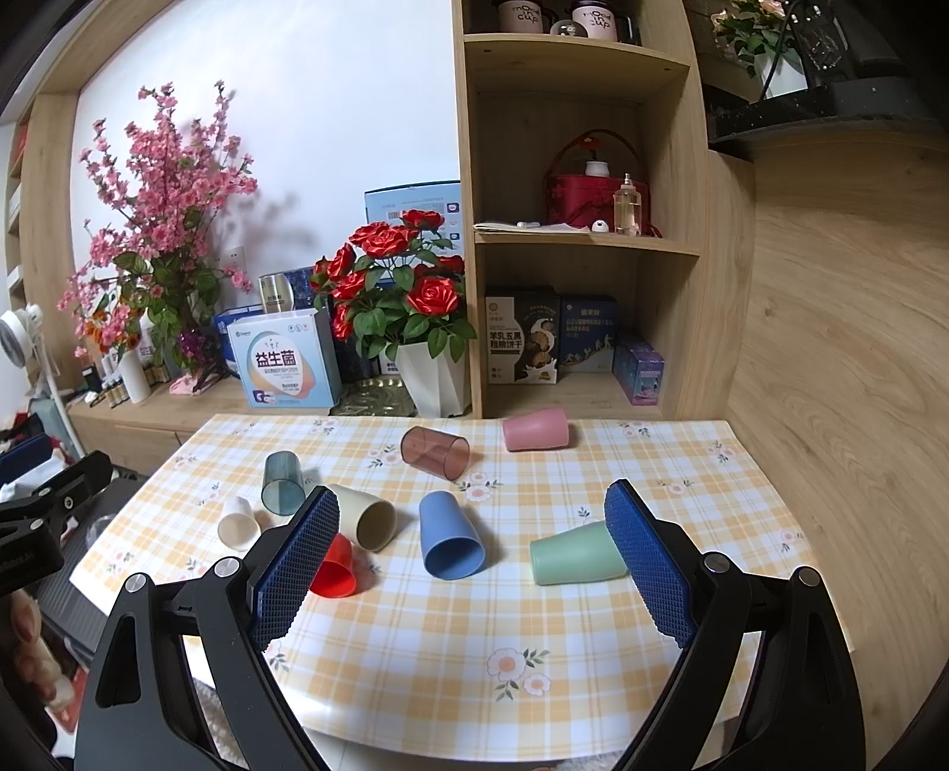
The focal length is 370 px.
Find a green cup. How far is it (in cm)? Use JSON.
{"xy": [581, 555], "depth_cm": 35.3}
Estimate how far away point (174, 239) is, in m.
0.726
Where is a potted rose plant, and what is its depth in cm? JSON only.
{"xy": [397, 295], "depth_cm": 60.1}
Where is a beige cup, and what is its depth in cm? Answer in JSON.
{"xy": [377, 520], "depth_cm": 46.1}
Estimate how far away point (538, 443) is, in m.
0.603
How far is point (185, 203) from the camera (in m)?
0.632
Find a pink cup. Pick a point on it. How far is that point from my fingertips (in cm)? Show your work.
Where the fingertips would meet: at (471, 496), depth ≈ 12.9 cm
Pink cup: at (545, 429), depth ≈ 59.3 cm
Forward = object depth - fingertip depth = 59.3 - 12.9 = 46.4 cm
Right of the fingertips ≈ 12.5 cm
Down from the fingertips ≈ 2.1 cm
Distance = √(forward² + right² + down²) = √(46.4² + 12.5² + 2.1²) = 48.1 cm
